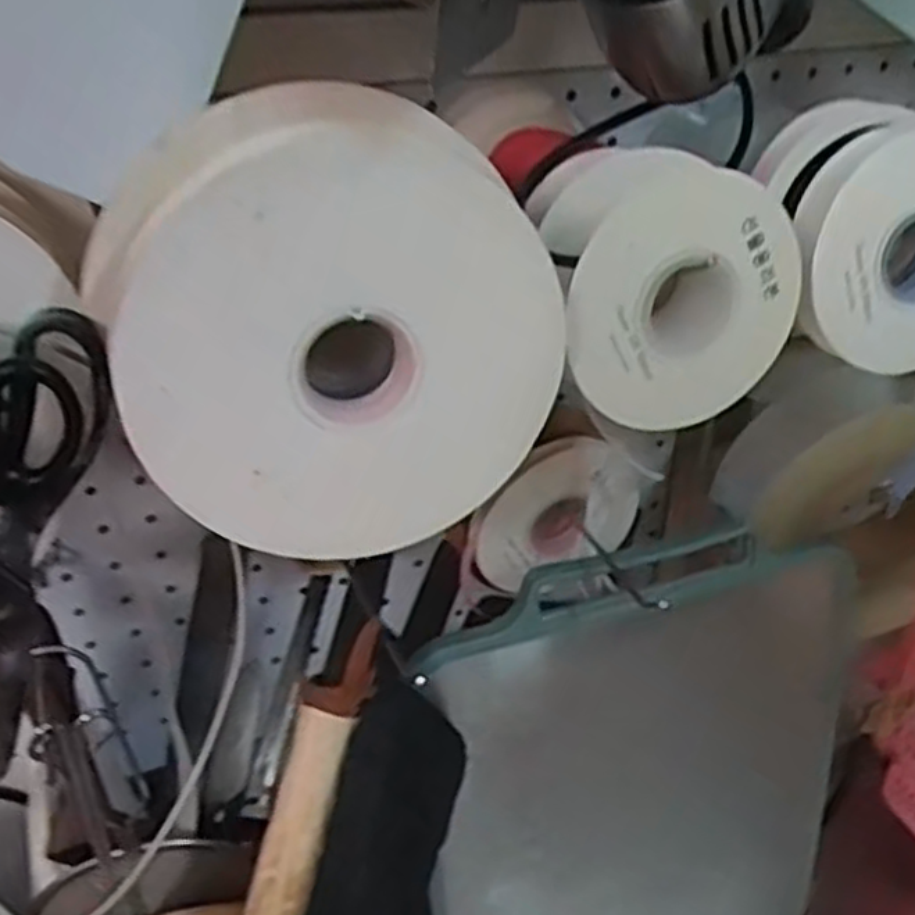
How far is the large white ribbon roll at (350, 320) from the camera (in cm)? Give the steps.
Endpoints: (83, 308), (565, 308)
True size ≈ 17.3 cm
Size in the image = 565 − 83 = 482 px
Focal length ≈ 970 px
Depth = focal length × true size / size in the image = 970 × 17.3 / 482 = 34.8 cm
